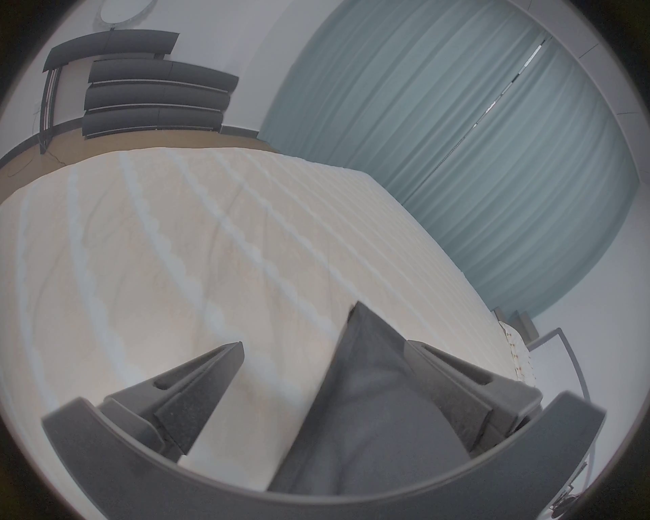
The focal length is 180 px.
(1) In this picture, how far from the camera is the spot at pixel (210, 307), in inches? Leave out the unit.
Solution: 5.0
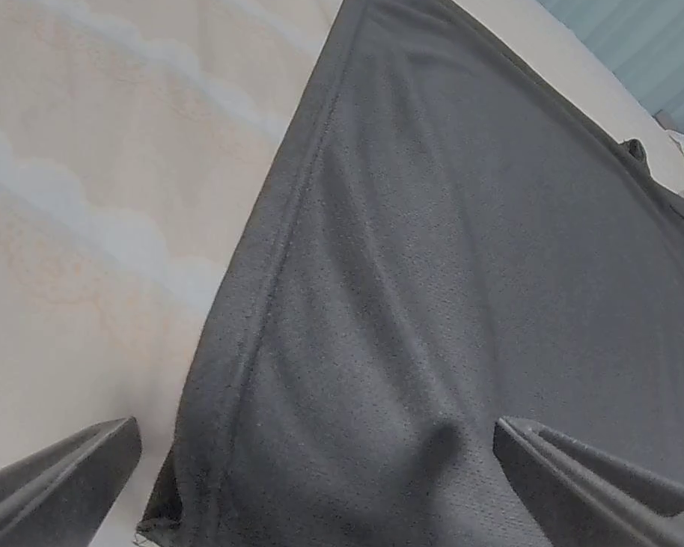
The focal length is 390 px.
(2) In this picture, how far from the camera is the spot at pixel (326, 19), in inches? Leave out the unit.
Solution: 8.3
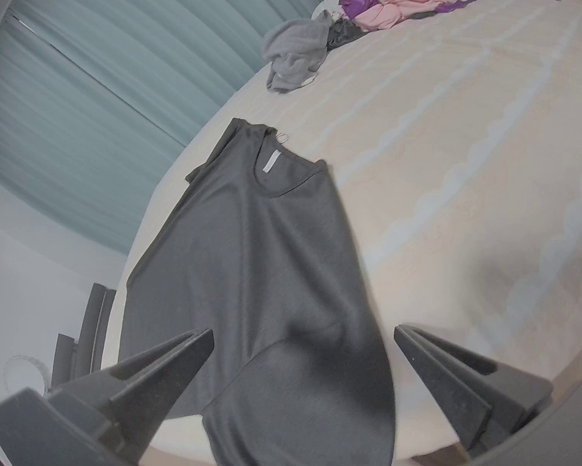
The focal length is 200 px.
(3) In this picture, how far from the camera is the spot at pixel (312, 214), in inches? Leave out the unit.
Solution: 6.6
